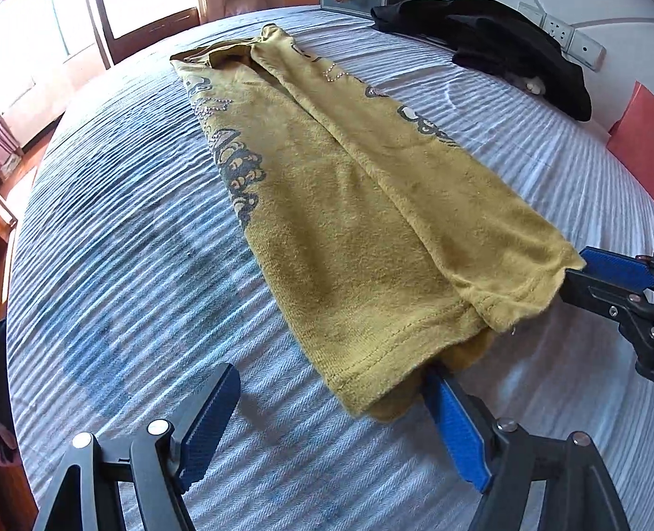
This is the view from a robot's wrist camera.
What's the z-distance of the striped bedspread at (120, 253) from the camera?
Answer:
15cm.
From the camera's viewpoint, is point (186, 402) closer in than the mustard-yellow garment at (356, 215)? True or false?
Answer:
True.
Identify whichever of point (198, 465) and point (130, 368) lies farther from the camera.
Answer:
Point (130, 368).
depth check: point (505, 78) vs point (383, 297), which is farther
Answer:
Point (505, 78).
